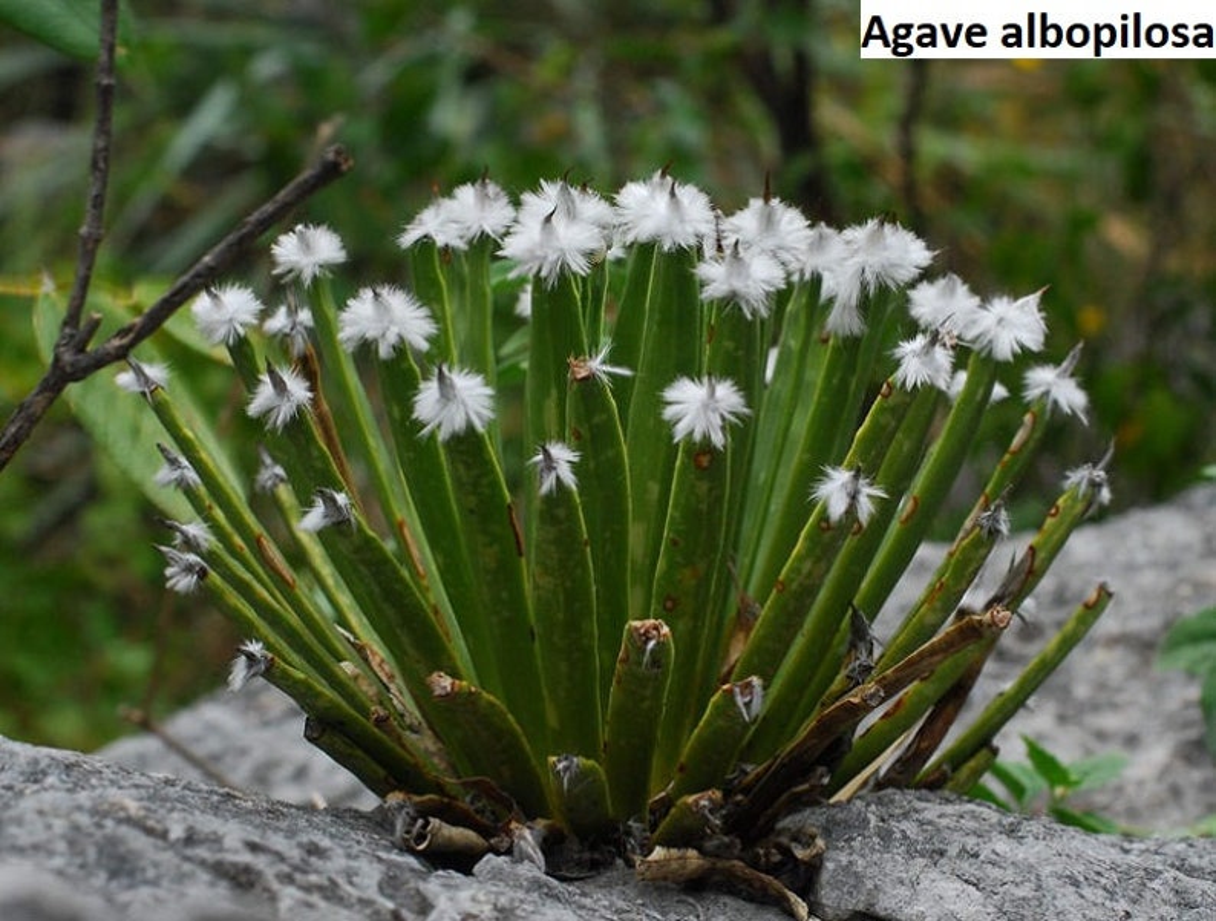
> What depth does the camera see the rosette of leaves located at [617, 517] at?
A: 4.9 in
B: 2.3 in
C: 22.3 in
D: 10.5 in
C
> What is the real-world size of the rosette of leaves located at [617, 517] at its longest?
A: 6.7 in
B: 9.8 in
B
